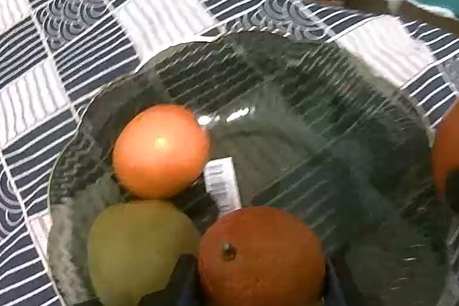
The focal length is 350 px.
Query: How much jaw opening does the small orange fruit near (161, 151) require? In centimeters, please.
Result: Around 6.0 cm.
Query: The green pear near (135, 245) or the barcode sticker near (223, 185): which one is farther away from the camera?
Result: The barcode sticker.
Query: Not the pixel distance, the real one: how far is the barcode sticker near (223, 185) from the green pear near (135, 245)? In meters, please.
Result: Around 0.095 m.
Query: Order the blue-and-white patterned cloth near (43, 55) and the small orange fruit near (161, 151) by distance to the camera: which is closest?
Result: The small orange fruit.
